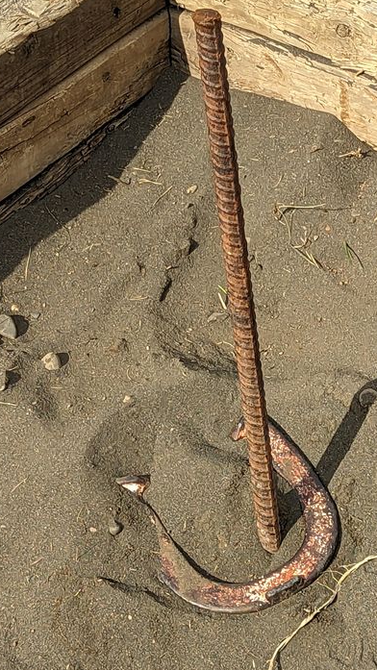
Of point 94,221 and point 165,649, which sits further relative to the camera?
point 94,221

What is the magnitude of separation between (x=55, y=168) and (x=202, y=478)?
0.96 metres

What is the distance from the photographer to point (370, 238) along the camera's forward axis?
2.48 m

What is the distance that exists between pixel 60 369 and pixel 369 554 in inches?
32.6

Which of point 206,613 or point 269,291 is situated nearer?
point 206,613

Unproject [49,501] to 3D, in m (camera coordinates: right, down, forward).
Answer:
(-0.29, 0.35, 2.23)

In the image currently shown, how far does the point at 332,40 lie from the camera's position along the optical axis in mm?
2481

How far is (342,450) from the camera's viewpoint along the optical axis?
2.20 meters

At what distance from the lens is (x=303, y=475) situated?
2185mm

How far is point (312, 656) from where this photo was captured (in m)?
1.97

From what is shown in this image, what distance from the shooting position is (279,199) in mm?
2616

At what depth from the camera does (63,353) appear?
247 centimetres

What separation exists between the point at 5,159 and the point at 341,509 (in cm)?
115

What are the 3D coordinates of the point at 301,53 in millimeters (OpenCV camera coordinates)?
(277, -690, 2588)

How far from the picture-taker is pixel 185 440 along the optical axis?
2262 millimetres

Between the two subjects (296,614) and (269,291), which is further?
(269,291)

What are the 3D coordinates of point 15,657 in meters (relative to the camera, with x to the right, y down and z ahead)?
(-0.33, 0.61, 2.02)

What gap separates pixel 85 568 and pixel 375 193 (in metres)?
1.12

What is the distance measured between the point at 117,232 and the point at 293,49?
0.62 meters

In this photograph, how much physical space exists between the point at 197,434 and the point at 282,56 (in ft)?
3.26

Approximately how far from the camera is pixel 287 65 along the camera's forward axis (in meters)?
2.64
